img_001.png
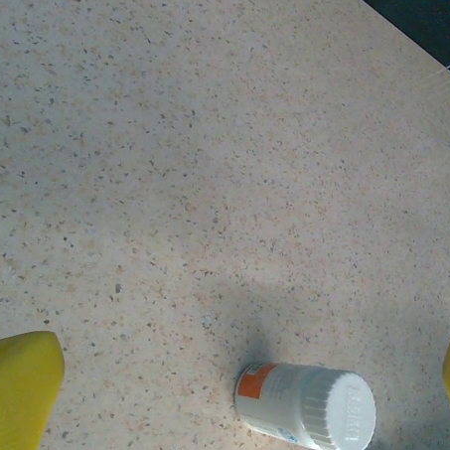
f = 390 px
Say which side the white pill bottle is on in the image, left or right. Right.
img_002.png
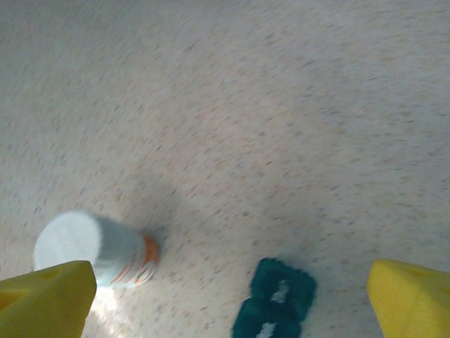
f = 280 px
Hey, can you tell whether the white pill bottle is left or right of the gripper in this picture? Left.
